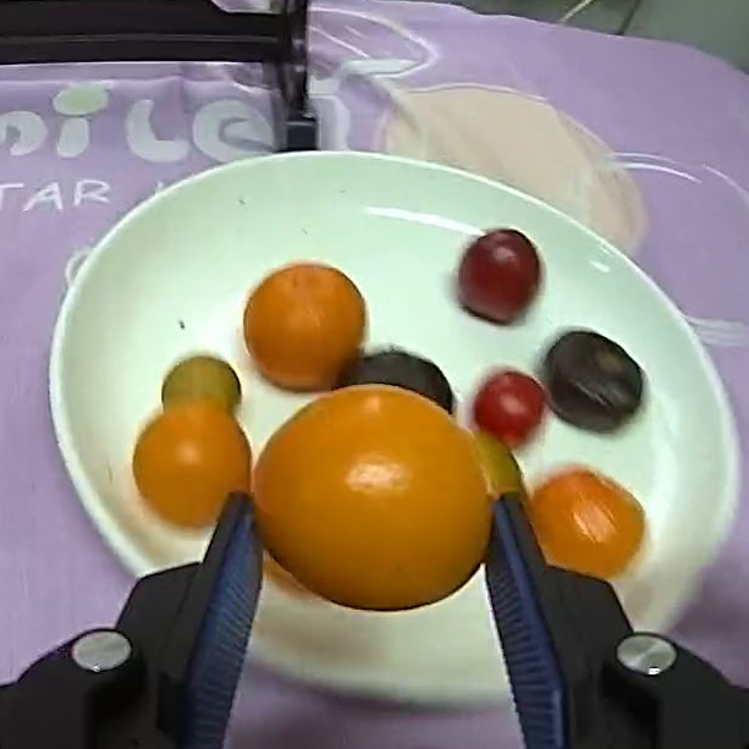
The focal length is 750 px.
Would the white plate located at (x=175, y=263) sit on the left once the photo is rotated through 180 degrees? Return JSON.
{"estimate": "no"}

Suppose two copies of the white plate located at (x=175, y=263) slid sideways at the same speed in opposite directions. Which way, right or left, is the one that exits the photo first going? Return JSON.
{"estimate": "left"}

